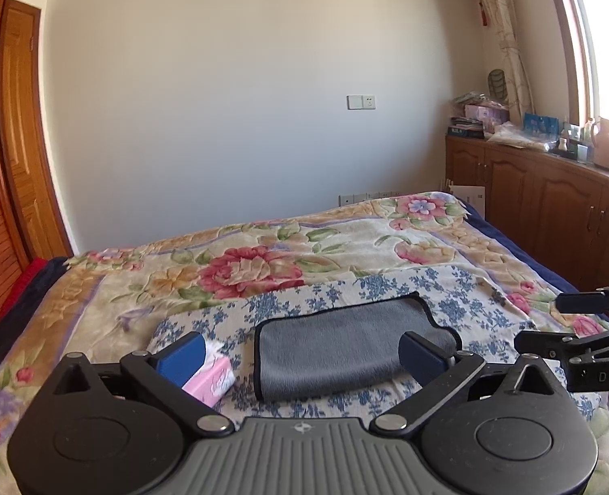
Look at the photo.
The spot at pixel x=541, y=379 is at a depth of 7 centimetres.
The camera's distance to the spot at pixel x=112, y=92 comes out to 126 centimetres.
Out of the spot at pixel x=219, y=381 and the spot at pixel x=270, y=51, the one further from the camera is the spot at pixel x=270, y=51.
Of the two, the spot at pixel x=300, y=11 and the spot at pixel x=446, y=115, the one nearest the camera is the spot at pixel x=300, y=11.
